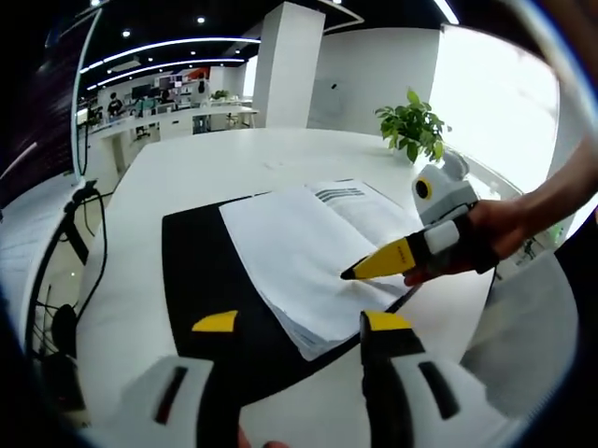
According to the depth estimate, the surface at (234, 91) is 5.41 meters from the camera.
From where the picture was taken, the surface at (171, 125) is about 1.60 meters away.
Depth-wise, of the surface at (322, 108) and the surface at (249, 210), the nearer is the surface at (249, 210).
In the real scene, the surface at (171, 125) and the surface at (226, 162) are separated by 1.84 meters, point to point.
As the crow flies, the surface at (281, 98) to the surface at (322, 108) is 1.01 meters.
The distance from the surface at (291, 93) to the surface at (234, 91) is 4.53 meters.
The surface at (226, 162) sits 0.52 meters from the camera.
